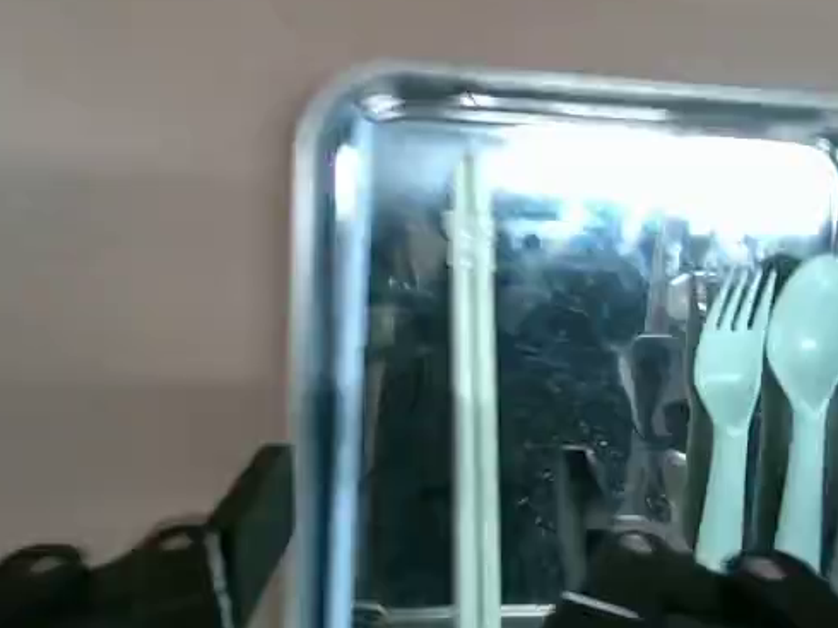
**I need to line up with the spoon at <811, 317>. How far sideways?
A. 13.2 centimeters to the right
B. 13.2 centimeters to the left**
A.

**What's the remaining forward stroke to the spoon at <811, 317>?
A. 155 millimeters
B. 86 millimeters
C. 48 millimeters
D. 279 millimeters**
B.

